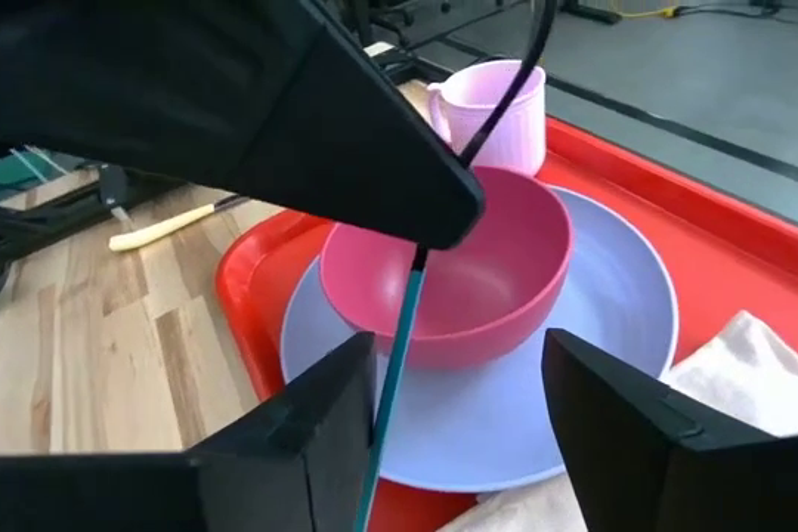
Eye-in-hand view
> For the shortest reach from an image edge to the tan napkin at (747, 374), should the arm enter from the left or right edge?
Right
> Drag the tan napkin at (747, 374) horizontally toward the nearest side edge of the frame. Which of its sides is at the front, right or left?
Right
